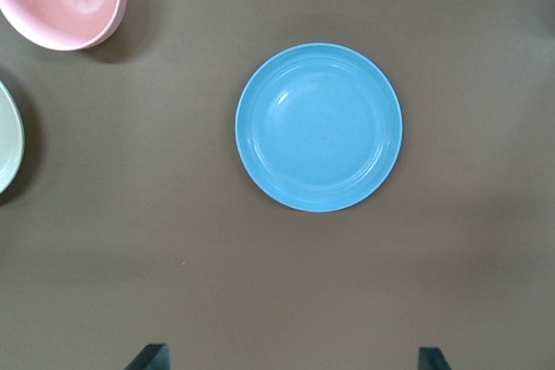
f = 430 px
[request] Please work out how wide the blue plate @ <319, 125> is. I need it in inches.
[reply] 7.9 inches
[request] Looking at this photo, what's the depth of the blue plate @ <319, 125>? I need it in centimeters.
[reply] 52.3 centimeters
